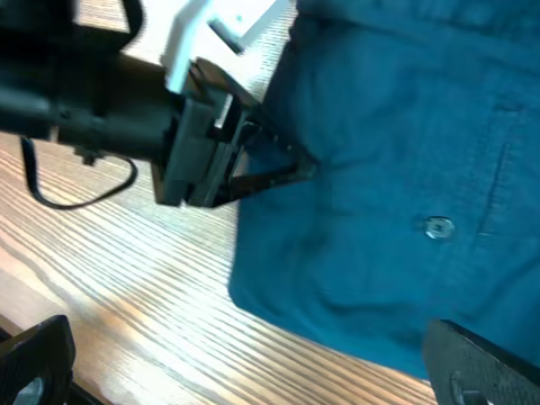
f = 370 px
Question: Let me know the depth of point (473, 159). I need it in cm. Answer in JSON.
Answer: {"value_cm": 24.0}

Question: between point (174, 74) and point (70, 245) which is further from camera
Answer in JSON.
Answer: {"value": "point (70, 245)"}

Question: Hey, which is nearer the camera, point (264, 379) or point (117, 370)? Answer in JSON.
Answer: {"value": "point (264, 379)"}

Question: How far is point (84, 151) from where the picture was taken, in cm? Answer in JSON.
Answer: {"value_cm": 18.5}

